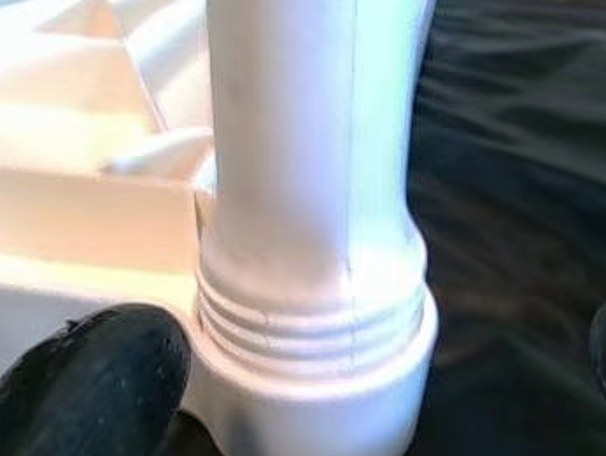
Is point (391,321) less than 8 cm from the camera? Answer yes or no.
no
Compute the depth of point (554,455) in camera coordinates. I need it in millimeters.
153 mm
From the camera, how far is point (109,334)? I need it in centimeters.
8.3 cm
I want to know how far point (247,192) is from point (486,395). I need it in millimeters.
87 mm
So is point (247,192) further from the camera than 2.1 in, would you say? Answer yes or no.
yes
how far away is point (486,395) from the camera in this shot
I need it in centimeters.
16.9 cm
